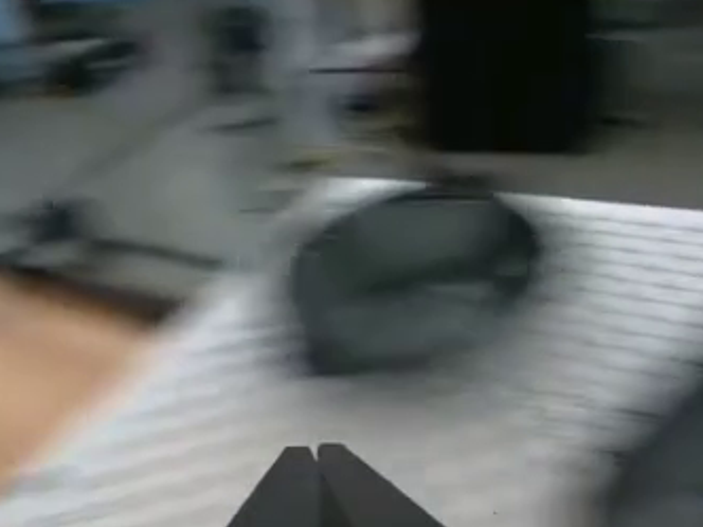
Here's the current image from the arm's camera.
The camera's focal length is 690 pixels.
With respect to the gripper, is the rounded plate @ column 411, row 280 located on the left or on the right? The answer is right.
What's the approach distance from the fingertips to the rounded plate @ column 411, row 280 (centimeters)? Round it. That'd be 11 cm.
